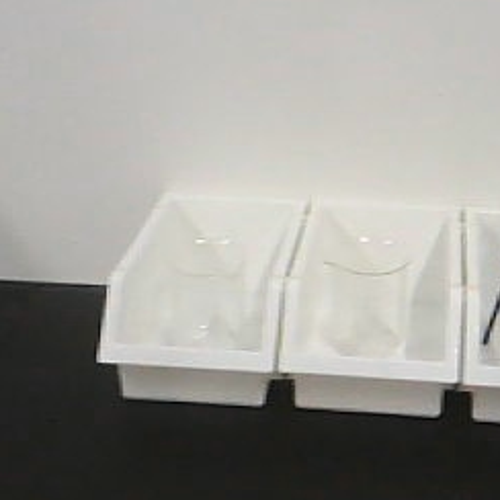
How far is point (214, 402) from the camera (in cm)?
91.0
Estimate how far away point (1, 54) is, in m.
1.03
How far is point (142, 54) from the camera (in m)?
1.01
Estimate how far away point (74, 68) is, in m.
1.02
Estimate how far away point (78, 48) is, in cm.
101.4
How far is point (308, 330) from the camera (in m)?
0.88
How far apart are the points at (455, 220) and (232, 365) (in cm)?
29.1
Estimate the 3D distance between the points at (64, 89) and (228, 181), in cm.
19.2
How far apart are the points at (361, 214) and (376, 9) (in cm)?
20.9
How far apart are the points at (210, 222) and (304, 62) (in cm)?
19.8
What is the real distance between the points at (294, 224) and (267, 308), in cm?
9.2
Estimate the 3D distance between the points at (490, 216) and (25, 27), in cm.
50.7
